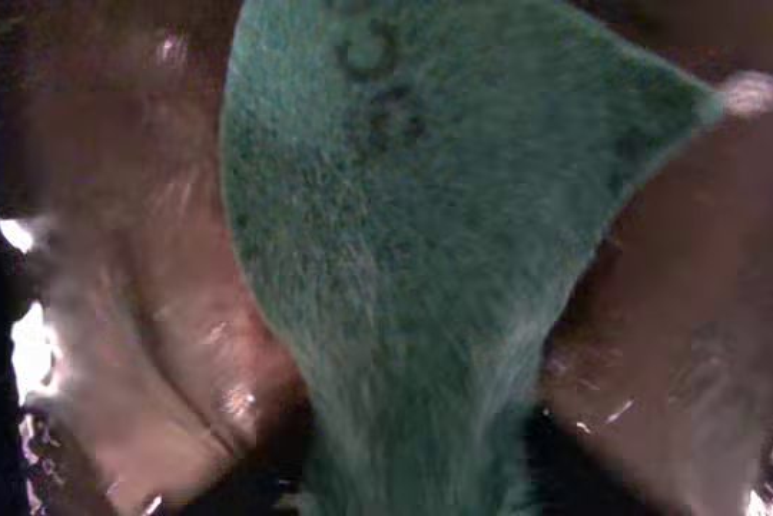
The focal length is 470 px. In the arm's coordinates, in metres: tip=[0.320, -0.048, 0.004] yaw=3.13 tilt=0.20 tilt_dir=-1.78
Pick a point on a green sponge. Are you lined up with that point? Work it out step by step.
Green sponge: at (450, 128)
Going straight down, the gripper lands at: (415, 409)
Error right in the picture ≈ 0.005 m
Error up in the picture ≈ 0.058 m
Picture right, in the arm's axes = (cos(yaw), sin(yaw)) = (cos(3.13), sin(3.13)) = (-1.000, 0.012)
Picture up, in the arm's axes = (-sin(yaw), cos(yaw)) = (-0.012, -1.000)
Move = error right × picture right + error up × picture up = 0.005 × (-1.000, 0.012) + 0.058 × (-0.012, -1.000) = (-0.006, -0.058) m
Target = tip + move = (0.320, -0.048) + (-0.006, -0.058) = (0.314, -0.106) m
Length of the move = √((-0.006)² + (-0.058)²) = 0.058 m
Lined up (within 0.02 m)? 0.058 ≥ 0.02, so no
